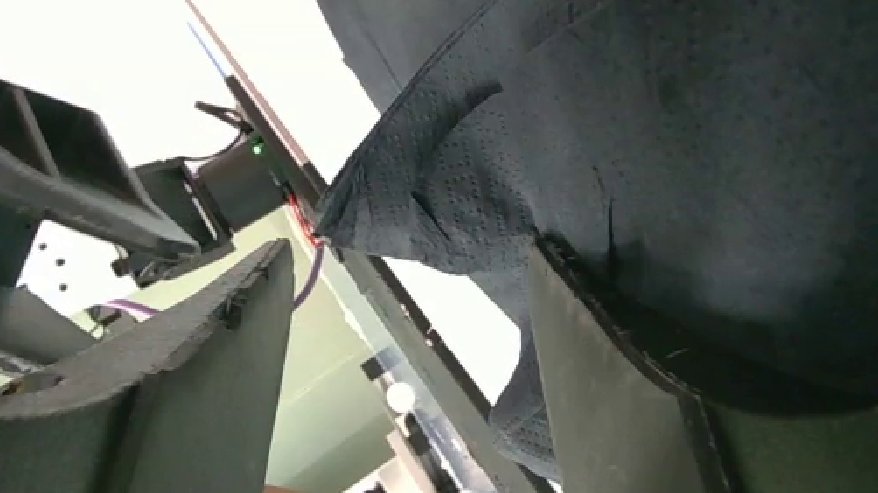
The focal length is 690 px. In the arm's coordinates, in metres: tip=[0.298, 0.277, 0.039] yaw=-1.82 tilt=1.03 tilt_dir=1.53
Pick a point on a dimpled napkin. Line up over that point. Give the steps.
Dimpled napkin: at (724, 7)
Going straight down, the gripper lands at: (414, 244)
Gap right in the picture ≈ 0.028 m
Gap up in the picture ≈ 0.089 m
Picture right, in the arm's axes = (cos(yaw), sin(yaw)) = (cos(-1.82), sin(-1.82)) = (-0.247, -0.969)
Picture up, in the arm's axes = (-sin(yaw), cos(yaw)) = (0.969, -0.247)
Move = gap right × picture right + gap up × picture up = 0.028 × (-0.247, -0.969) + 0.089 × (0.969, -0.247) = (0.079, -0.049) m
Goal = tip + move = (0.298, 0.277) + (0.079, -0.049) = (0.377, 0.228) m
Length of the move = √(0.079² + (-0.049)²) = 0.093 m
Lined up before the move (within 0.02 m)? 0.093 ≥ 0.02, so no
